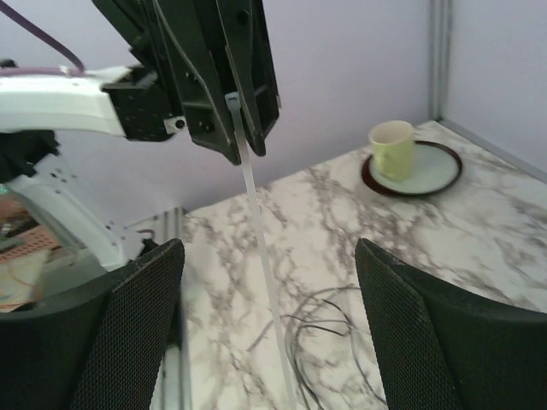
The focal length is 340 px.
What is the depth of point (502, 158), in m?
0.703
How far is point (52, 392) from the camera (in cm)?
6.3
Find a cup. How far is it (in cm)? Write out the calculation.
Location: (391, 137)
Opposite edges: (391, 120), (391, 179)
Span in pixels = 179 - 120 = 59 px
Physical span: about 11.9 cm
Distance = focal length * physical span / span in pixels = 340 * 11.9 / 59 = 68.6 cm
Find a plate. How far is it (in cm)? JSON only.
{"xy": [438, 166], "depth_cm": 69.3}
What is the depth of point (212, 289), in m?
0.635
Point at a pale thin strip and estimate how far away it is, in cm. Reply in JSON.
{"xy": [236, 114], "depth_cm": 16.6}
